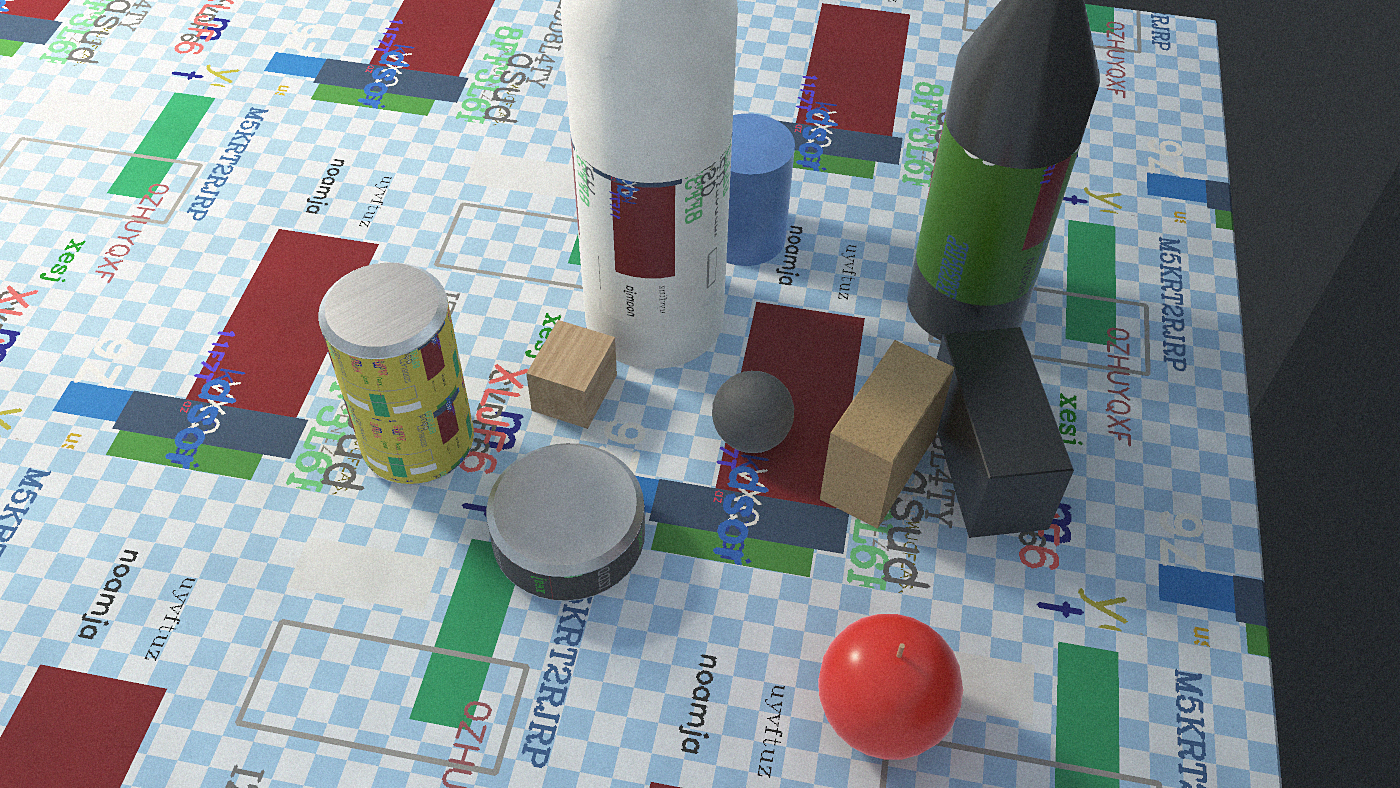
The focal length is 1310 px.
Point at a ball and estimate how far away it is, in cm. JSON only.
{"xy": [753, 411], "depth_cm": 73.2}
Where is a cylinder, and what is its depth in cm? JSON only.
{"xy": [758, 189], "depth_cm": 80.6}
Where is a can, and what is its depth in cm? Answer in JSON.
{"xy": [399, 371], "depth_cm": 66.6}
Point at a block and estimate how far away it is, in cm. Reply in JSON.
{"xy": [572, 374], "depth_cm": 75.5}
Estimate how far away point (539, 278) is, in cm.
85.0
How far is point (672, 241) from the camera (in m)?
0.72
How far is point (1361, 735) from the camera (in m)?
1.01
